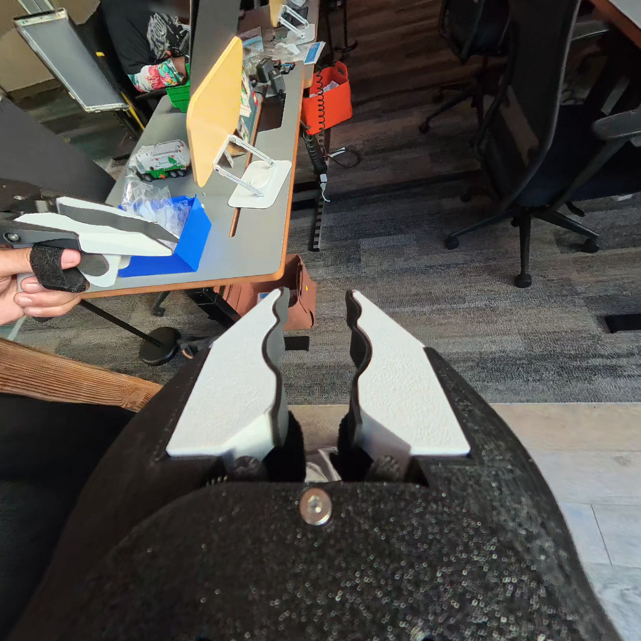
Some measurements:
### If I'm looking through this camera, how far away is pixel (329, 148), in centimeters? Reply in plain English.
In camera coordinates, pixel (329, 148) has a depth of 215 centimeters.

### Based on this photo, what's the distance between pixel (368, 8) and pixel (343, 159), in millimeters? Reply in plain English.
In the real scene, pixel (368, 8) and pixel (343, 159) are separated by 2748 millimeters, point to point.

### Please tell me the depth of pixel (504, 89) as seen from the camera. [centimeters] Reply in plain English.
The z-distance from the camera to pixel (504, 89) is 108 centimeters.

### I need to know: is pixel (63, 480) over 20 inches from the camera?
No

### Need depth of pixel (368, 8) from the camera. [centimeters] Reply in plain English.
The camera is separated from pixel (368, 8) by 318 centimeters.

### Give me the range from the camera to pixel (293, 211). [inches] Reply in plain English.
Along the camera's viewing axis, pixel (293, 211) is 75 inches out.

